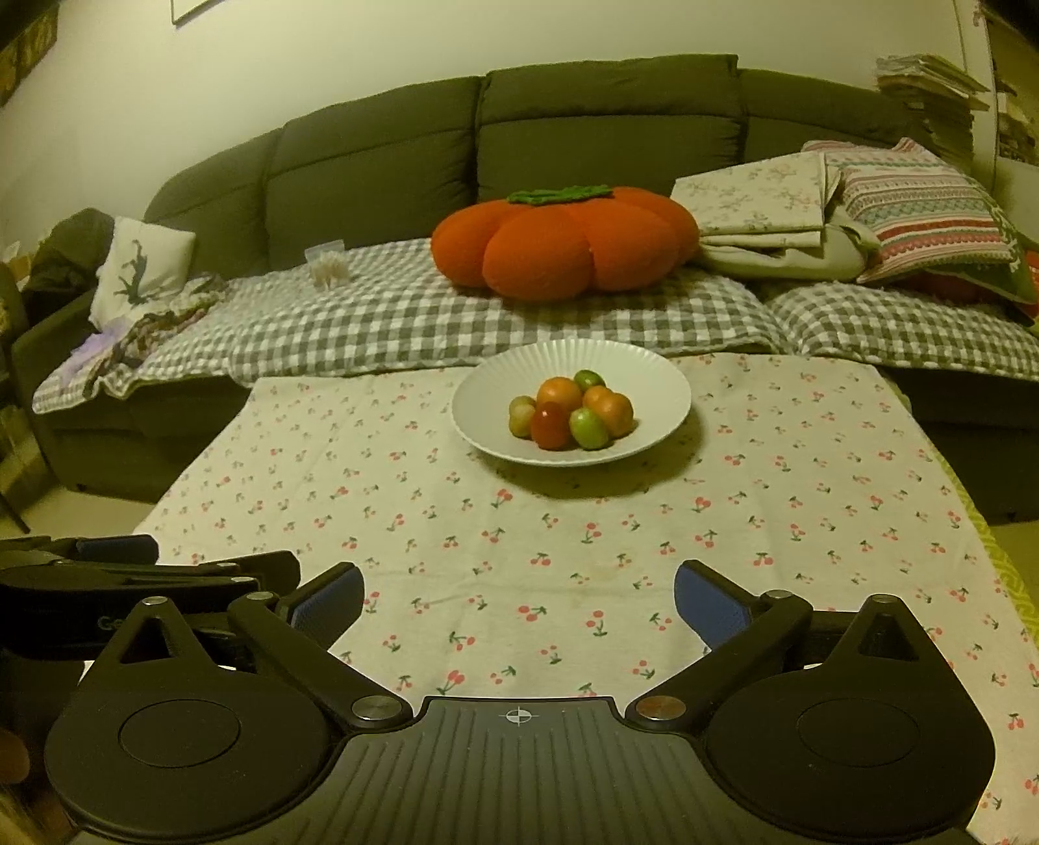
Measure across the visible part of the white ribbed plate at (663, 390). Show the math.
Real span: about 21.0 cm
Opposite edges: (452, 403), (691, 403)
Span in pixels = 691 - 452 = 239 px
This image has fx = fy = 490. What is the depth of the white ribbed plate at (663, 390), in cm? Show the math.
Depth = focal length * real span / span in pixels = 490 * 21.0 / 239 = 43.1 cm
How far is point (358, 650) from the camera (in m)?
0.28
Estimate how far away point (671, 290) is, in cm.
57.4
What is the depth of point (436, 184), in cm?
96.3
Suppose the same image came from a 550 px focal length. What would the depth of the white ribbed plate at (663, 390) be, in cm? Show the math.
Depth = focal length * real span / span in pixels = 550 * 21.0 / 239 = 48.3 cm
